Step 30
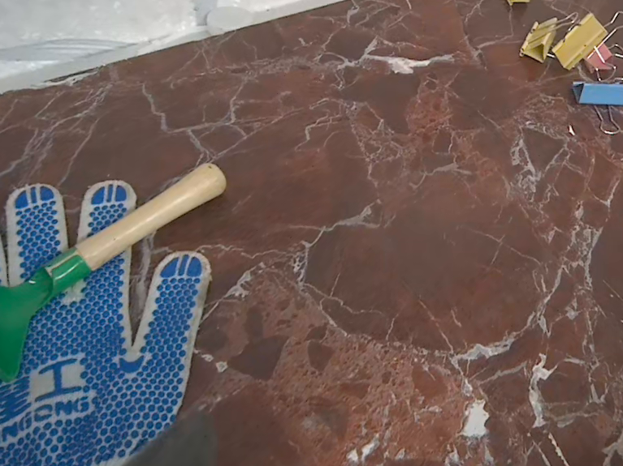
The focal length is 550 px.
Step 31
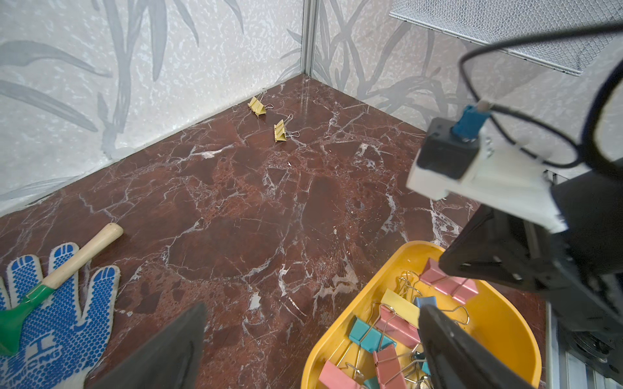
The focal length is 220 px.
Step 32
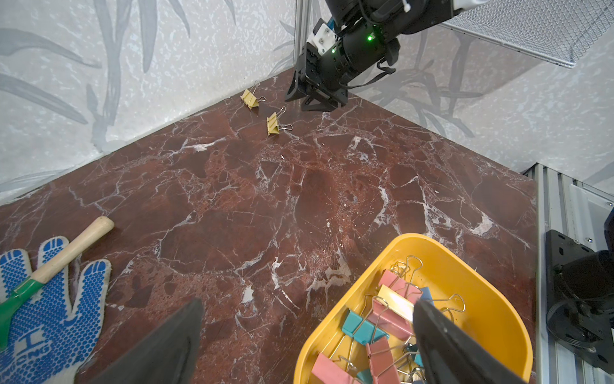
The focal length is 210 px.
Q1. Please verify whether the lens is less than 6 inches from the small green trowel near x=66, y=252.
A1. No

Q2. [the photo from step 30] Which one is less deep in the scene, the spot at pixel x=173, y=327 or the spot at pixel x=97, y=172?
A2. spot at pixel x=173, y=327

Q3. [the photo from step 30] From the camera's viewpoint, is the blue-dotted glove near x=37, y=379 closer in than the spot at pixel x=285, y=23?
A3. Yes

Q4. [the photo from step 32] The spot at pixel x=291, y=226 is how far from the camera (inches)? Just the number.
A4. 13.8

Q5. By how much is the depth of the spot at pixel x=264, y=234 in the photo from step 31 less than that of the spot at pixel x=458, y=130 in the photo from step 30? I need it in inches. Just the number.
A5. 3.7

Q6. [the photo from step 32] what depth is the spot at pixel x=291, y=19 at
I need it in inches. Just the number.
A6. 25.9

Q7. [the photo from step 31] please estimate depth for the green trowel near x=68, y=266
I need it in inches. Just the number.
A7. 10.8

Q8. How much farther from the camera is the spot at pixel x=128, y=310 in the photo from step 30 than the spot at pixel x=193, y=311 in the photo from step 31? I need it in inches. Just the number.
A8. 11.2

